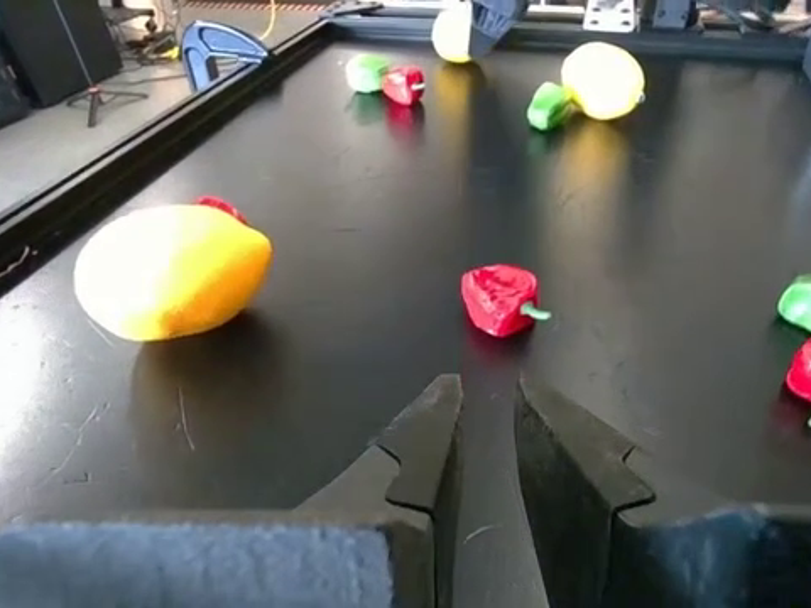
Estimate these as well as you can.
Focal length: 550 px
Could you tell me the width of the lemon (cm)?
5.6 cm
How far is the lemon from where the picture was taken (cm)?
22.3 cm
